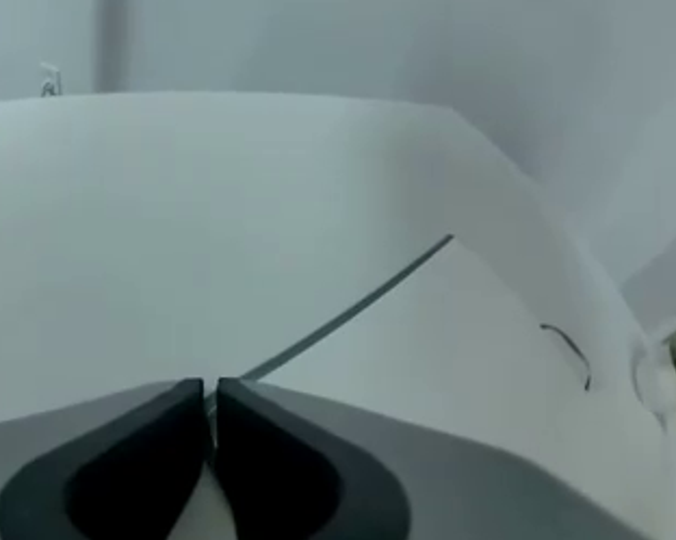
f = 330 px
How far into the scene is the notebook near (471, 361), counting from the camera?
183 millimetres.
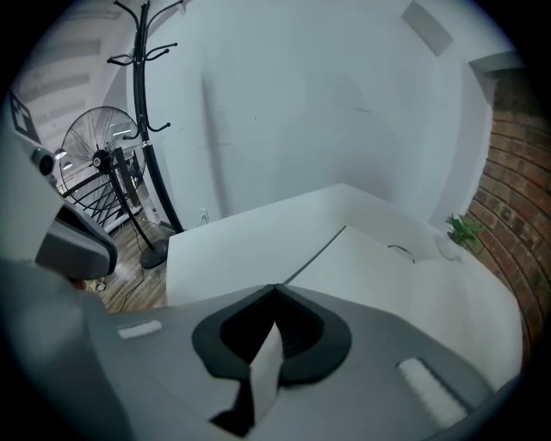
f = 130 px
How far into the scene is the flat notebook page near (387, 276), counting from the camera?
151 millimetres.
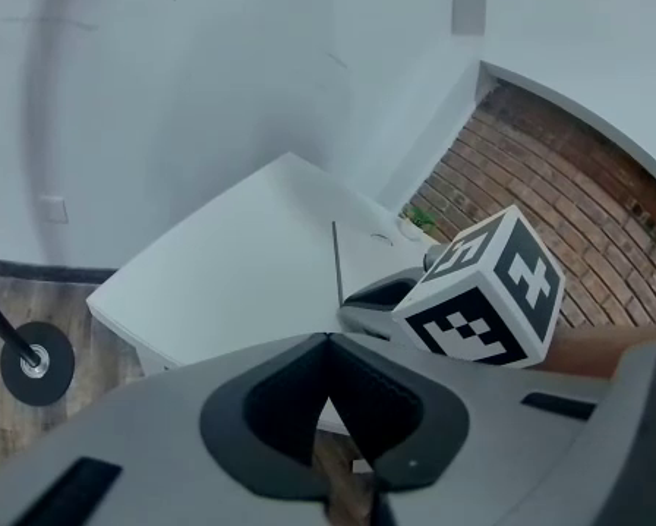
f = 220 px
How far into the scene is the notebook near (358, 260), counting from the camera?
363 millimetres.
